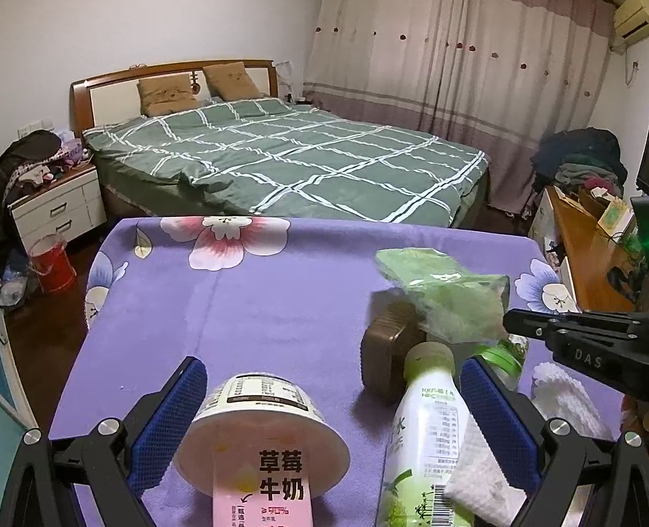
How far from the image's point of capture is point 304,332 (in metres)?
0.281

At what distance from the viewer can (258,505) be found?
117 mm

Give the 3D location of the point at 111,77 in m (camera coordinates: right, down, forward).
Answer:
(-1.425, -1.261, 1.445)

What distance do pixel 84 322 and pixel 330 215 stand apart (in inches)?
48.81

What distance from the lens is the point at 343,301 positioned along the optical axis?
31.9 centimetres

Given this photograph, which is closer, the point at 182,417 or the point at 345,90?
the point at 182,417

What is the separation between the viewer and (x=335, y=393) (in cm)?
22.9

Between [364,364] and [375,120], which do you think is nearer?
[364,364]

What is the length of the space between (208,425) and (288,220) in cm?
29.9

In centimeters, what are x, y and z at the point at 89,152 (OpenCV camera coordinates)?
(-143.0, -69.2, 142.1)

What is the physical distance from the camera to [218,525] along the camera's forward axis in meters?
0.106

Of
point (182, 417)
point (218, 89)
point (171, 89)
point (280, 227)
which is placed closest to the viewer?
point (182, 417)

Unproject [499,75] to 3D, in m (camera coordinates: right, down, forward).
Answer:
(1.567, -1.724, 2.117)

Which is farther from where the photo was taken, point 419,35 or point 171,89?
point 419,35

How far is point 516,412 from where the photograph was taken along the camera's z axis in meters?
0.070

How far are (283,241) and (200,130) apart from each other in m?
1.664

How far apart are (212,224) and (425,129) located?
291.0 cm

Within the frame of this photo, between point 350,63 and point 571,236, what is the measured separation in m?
2.778

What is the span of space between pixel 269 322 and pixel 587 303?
88.3 centimetres

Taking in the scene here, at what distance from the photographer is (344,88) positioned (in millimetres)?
2962

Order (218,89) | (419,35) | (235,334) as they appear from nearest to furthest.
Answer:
(235,334) < (218,89) < (419,35)

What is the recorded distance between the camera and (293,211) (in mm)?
854

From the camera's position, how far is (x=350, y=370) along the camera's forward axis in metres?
0.249
